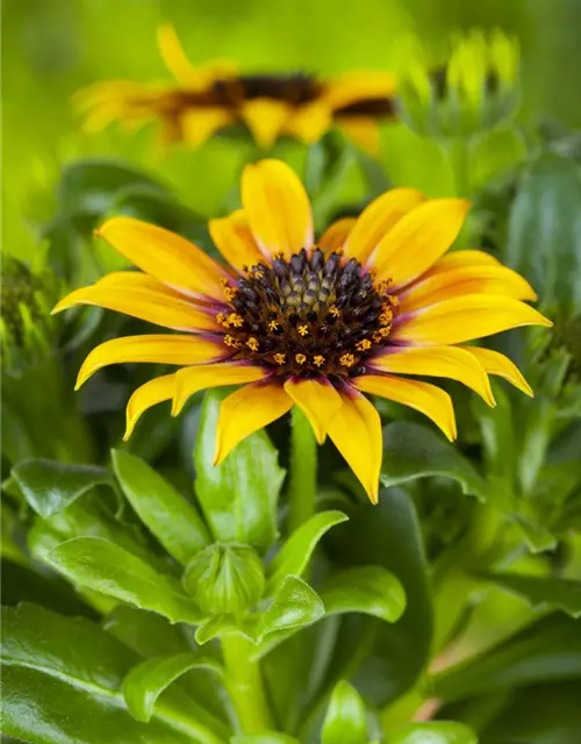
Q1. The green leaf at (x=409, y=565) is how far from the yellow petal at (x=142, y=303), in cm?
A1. It comes to 5.5 centimetres.

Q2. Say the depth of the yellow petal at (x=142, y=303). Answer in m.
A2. Looks like 0.184 metres.

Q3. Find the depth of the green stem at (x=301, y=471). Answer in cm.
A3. About 18.9 centimetres.

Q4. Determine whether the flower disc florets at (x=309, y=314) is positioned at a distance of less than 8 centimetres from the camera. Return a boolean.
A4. false

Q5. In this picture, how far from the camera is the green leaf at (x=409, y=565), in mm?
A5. Around 206 millimetres.

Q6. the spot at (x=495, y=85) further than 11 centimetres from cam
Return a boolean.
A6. true

